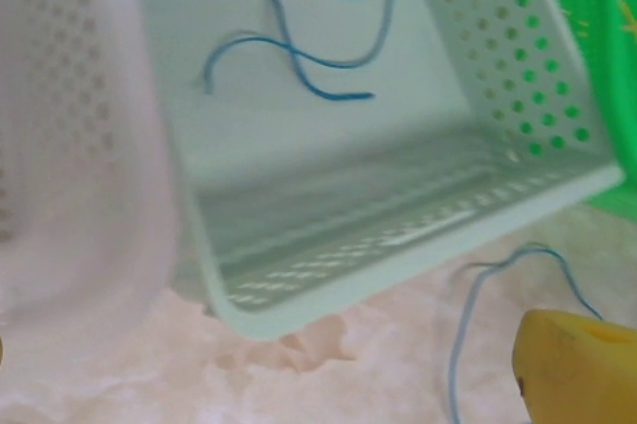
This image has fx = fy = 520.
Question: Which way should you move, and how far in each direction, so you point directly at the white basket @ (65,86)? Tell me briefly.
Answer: Move 7.3 cm left and 0.5 cm up.

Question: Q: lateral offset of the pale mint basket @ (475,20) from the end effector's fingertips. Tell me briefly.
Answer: 14.5 cm right, roughly.

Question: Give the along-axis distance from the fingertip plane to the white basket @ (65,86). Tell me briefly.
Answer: I'd say 11.7 cm.

